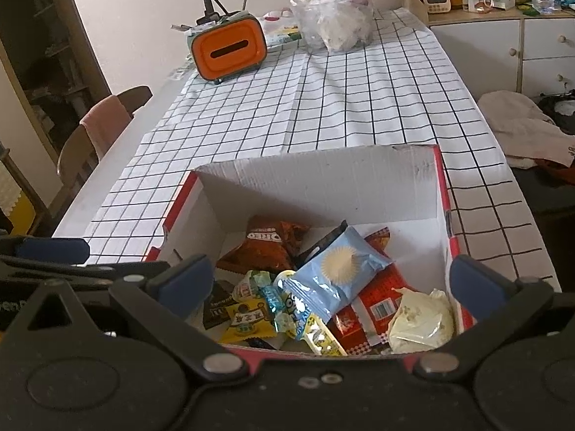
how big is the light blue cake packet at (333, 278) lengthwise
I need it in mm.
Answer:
Looks like 76 mm.
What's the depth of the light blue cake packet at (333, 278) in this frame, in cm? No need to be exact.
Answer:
30 cm.
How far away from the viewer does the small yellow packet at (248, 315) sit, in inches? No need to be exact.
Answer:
Approximately 12 in.
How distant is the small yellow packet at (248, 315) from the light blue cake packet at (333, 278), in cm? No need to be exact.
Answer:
Close to 9 cm.
